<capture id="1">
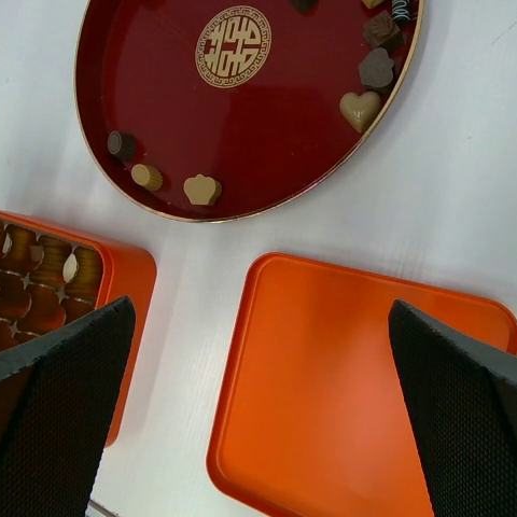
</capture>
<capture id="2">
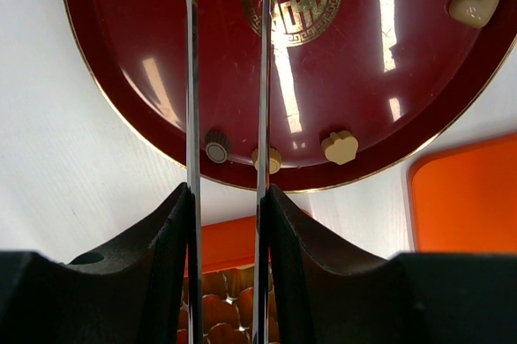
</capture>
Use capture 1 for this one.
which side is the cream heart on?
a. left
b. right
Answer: b. right
